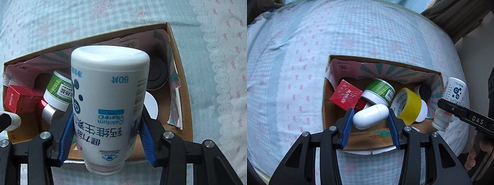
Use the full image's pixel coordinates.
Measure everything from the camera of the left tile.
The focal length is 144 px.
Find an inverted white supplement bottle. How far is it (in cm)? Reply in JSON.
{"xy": [109, 105], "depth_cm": 7.6}
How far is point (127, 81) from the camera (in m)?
0.07
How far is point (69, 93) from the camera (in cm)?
23.0
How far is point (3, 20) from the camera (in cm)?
42.6
